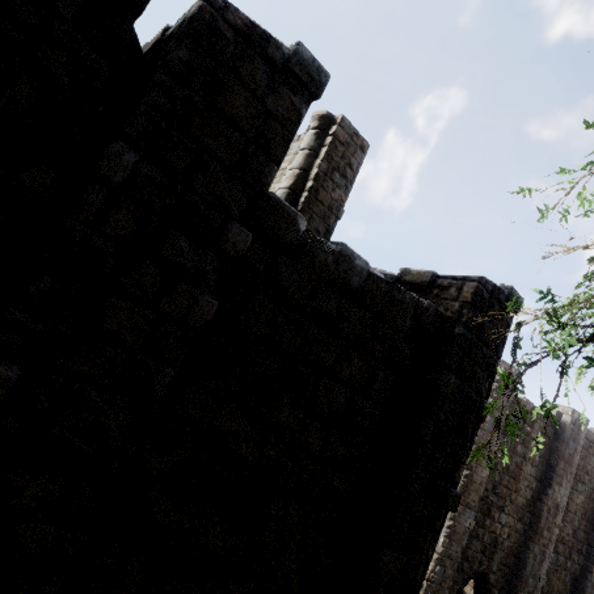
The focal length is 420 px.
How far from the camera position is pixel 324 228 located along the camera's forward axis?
35.1ft

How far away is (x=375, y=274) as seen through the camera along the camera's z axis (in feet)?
17.5

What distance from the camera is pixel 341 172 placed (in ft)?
35.6

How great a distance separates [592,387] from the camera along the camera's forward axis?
4287 mm

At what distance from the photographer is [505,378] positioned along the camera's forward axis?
10.1ft

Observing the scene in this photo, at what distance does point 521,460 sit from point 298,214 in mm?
19686

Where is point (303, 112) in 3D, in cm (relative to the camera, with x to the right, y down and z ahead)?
(7, -177, 385)

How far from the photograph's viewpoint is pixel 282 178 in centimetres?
1169

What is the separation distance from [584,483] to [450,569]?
878 centimetres

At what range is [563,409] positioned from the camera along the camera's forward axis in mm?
20945

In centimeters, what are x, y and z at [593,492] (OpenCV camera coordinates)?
(1387, 891, 2201)

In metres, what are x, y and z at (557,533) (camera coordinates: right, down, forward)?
(11.26, 9.99, 20.25)

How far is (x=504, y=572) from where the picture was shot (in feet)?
63.5

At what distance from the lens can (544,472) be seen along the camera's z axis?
2042 centimetres
